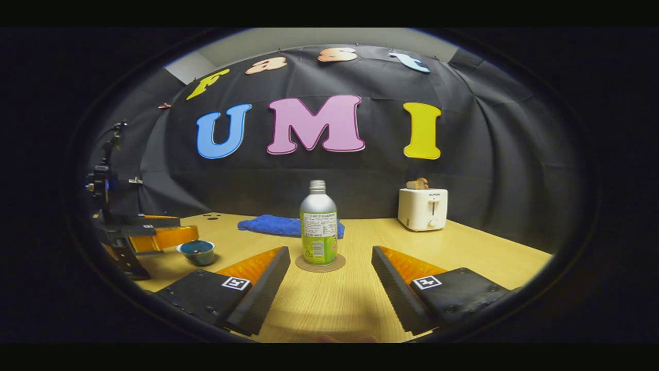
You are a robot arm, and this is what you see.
As far as I can tell, the table at (350, 304) is 176 mm from the camera.
Going straight from the toaster at (422, 208) to the table at (350, 304) covers 383 mm.
The distance from the camera to the toaster at (422, 208) is 441 mm.
Checking the point at (443, 266) against the point at (321, 139), the farther from the camera turns out to be the point at (321, 139).
The point at (385, 169) lies at a distance from the point at (443, 266) of about 456 mm.
Between the point at (364, 77) and the point at (370, 183), the distance is 519 mm.
The point at (263, 78) lies at roughly 541 mm from the camera.
